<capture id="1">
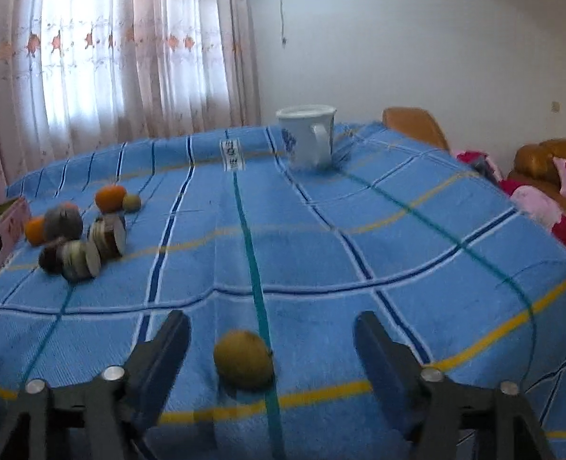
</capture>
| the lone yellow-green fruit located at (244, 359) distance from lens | 0.118m. |
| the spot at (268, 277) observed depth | 0.192m. |
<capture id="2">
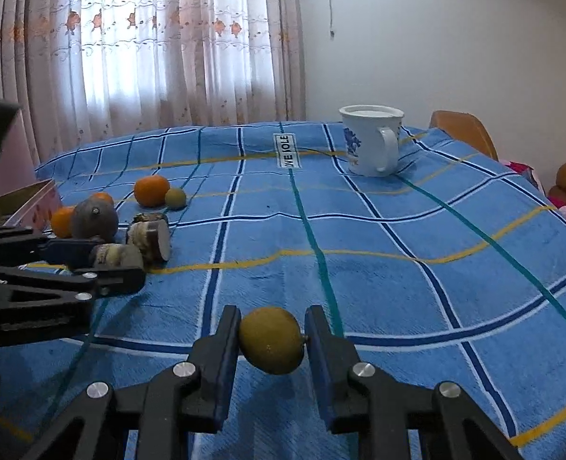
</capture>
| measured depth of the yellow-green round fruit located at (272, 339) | 0.099m. |
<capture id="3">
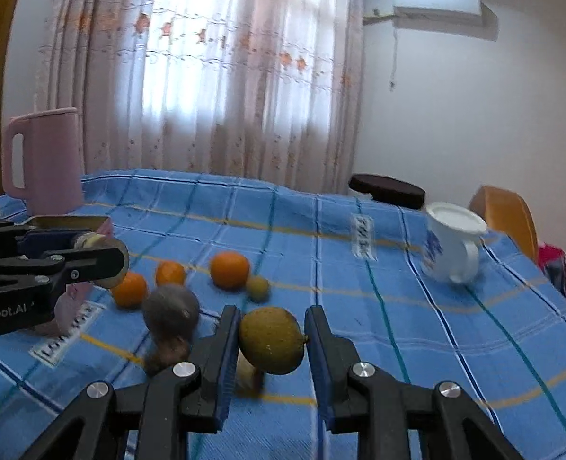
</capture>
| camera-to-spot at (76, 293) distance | 0.233m. |
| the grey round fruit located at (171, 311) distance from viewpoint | 0.211m. |
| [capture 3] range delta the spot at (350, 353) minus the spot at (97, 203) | -0.438m. |
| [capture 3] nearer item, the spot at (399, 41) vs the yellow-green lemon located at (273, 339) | The yellow-green lemon located at (273, 339). |
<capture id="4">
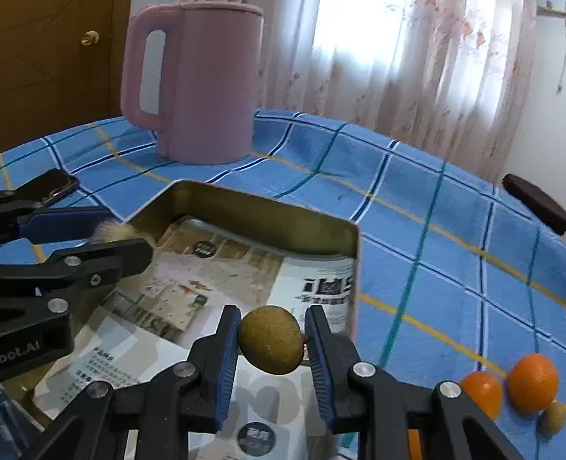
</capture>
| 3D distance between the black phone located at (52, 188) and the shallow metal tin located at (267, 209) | 0.254m. |
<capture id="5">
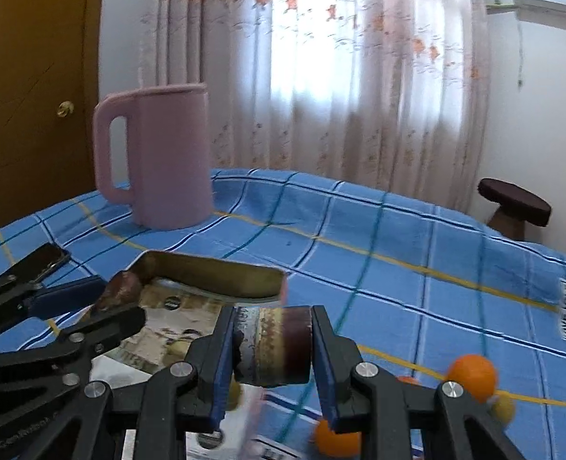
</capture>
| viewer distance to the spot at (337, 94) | 1.211m. |
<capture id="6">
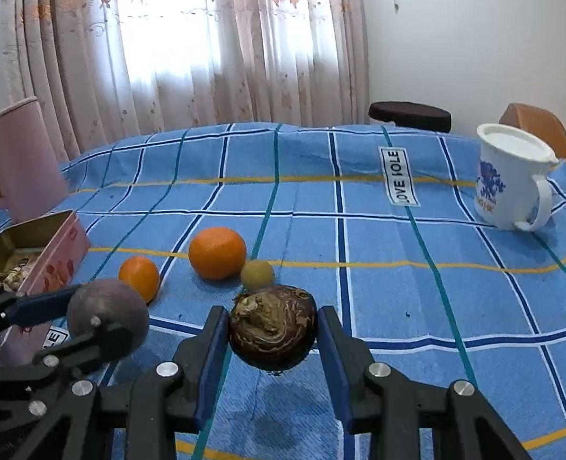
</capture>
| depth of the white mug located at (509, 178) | 0.225m. |
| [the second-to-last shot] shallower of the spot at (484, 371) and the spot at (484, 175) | The spot at (484, 371). |
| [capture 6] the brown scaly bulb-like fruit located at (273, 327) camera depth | 0.107m. |
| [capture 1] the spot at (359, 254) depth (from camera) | 0.220m. |
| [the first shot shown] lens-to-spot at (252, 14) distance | 2.197m. |
